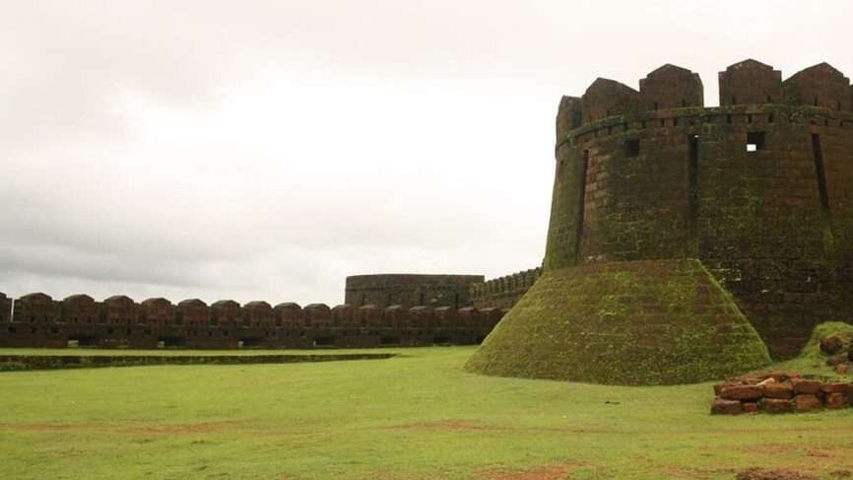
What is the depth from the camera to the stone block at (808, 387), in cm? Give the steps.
Opposite edges: (791, 387), (822, 386)
Physical span parallel to the image plane ~ 36.4 cm
Span in pixels = sqrt((822 - 791)**2 + (387 - 386)**2) = 31 px
Focal length ~ 710 px
Depth = focal length * physical span / span in pixels = 710 * 36.4 / 31 = 833.7 cm
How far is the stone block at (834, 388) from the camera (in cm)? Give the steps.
Opposite edges: (822, 387), (847, 387)
Physical span parallel to the image plane ~ 30.4 cm
Span in pixels = 847 - 822 = 25 px
Depth = focal length * physical span / span in pixels = 710 * 30.4 / 25 = 863.4 cm
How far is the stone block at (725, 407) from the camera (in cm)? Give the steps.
Opposite edges: (710, 407), (743, 407)
Physical span parallel to the image plane ~ 39.5 cm
Span in pixels = 743 - 710 = 33 px
Depth = focal length * physical span / span in pixels = 710 * 39.5 / 33 = 849.8 cm
